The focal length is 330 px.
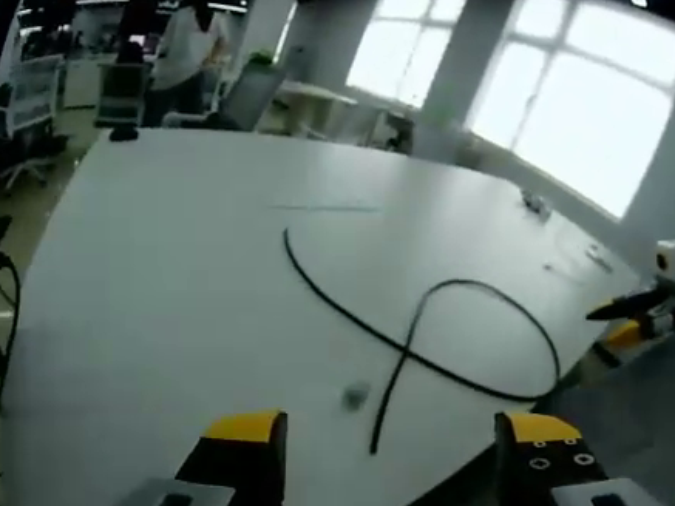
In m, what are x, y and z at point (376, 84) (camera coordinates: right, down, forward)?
(0.424, -2.169, 3.767)

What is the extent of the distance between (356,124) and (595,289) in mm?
1928

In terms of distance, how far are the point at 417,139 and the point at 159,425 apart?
1676 mm

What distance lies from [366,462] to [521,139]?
2833 millimetres

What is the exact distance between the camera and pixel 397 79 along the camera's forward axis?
3.45 meters

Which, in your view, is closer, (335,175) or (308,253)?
(308,253)

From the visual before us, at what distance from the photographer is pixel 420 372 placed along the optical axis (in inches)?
15.12

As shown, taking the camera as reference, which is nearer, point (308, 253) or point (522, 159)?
point (308, 253)

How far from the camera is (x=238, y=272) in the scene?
1.516 ft

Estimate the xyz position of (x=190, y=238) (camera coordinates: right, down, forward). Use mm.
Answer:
(-242, -25, 497)

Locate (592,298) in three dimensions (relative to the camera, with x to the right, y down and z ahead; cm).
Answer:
(75.2, 13.2, 74.9)

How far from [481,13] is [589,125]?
5.298 ft

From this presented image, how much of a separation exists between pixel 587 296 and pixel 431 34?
3.39 meters

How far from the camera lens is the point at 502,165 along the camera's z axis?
8.187 ft

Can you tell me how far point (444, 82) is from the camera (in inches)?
113.56

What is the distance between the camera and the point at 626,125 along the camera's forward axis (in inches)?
60.38

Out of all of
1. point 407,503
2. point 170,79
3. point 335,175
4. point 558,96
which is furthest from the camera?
point 558,96

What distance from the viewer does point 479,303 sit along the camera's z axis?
1.837 feet

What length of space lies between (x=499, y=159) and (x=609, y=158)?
3.250ft

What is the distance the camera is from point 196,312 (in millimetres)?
374

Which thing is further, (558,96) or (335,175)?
(558,96)

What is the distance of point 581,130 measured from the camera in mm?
1863

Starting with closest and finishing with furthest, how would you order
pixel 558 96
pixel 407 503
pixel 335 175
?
pixel 407 503, pixel 335 175, pixel 558 96
